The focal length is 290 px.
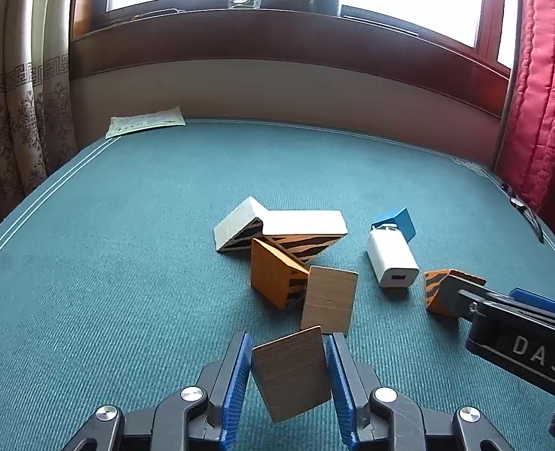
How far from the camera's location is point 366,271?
20.9cm

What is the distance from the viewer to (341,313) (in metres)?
0.163

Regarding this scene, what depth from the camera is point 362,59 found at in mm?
497

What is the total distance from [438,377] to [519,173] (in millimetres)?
517

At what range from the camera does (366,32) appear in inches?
18.38

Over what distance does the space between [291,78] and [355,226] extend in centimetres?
40.4

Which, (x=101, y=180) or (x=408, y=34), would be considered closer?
(x=101, y=180)

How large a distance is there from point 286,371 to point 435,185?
0.367 meters

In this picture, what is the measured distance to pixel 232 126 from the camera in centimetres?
47.8

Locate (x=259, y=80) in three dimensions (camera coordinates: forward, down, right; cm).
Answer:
(53.1, -29.5, -3.7)

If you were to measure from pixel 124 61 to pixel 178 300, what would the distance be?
23.70 inches

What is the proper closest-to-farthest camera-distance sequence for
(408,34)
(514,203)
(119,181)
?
(119,181) < (514,203) < (408,34)

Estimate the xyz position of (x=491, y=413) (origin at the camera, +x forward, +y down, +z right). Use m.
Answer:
(0.111, 0.109, 0.132)

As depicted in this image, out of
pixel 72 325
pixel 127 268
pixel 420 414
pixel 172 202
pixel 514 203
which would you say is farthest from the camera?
pixel 514 203

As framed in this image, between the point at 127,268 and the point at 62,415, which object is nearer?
the point at 62,415

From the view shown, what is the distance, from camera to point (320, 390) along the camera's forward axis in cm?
10.5

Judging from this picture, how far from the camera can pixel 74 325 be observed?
0.469 feet

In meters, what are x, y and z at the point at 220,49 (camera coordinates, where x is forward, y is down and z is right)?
(0.500, -0.361, -0.116)

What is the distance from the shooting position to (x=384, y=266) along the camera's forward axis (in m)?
0.189

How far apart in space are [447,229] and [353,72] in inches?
15.59

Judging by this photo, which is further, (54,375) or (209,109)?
(209,109)

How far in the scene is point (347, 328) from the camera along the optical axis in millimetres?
161

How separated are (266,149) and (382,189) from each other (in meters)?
0.166
